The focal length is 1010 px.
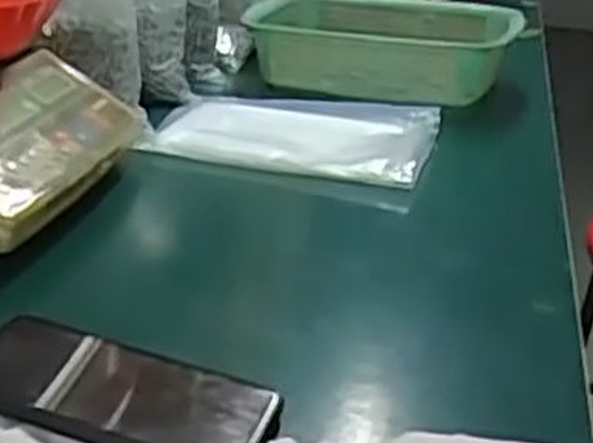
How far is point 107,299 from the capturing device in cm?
74.0

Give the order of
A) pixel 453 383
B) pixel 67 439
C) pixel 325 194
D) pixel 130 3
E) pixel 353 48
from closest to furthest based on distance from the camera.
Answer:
pixel 67 439 < pixel 453 383 < pixel 325 194 < pixel 130 3 < pixel 353 48

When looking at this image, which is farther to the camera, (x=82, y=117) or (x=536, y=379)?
(x=82, y=117)

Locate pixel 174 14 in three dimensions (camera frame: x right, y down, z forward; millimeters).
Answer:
(-128, -217, 1046)

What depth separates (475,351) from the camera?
621mm

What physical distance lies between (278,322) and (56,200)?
7.04 inches

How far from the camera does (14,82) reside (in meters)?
0.79

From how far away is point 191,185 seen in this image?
0.86m

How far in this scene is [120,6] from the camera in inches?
37.80

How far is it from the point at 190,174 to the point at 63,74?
0.453ft

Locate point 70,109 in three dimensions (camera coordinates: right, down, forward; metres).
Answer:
(-0.183, -0.090, 0.808)

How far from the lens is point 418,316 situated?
2.161ft

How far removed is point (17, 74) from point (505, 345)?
43.6 cm

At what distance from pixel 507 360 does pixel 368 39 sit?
559 millimetres

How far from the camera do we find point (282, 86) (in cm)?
109.4

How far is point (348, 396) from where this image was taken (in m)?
0.56

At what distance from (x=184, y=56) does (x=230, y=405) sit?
604mm

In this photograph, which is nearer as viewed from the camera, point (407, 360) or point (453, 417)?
point (453, 417)

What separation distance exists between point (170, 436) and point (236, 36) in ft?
2.48

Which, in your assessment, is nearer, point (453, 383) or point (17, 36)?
point (453, 383)

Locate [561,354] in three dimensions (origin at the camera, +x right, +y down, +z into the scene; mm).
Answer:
(160, 80, 626)

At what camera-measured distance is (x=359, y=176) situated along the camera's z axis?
0.86 meters

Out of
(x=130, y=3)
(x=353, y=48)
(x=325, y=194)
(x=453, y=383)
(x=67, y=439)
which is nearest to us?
(x=67, y=439)
